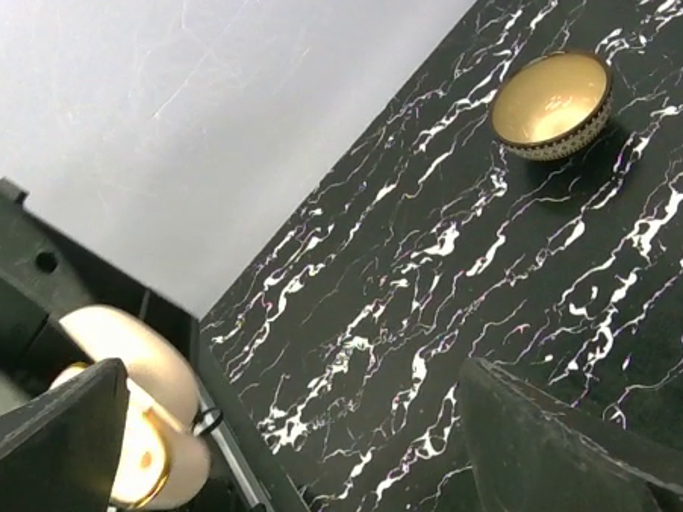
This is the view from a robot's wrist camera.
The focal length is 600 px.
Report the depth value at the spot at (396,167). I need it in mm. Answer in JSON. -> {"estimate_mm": 738}
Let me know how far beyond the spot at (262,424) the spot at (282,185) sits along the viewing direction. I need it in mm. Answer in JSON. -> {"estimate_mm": 178}
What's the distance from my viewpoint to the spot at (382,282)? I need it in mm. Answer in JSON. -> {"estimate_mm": 657}
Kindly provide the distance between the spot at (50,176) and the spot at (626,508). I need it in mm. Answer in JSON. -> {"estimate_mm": 718}
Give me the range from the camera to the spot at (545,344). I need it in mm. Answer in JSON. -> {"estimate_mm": 518}
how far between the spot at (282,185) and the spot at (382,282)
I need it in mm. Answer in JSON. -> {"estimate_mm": 250}
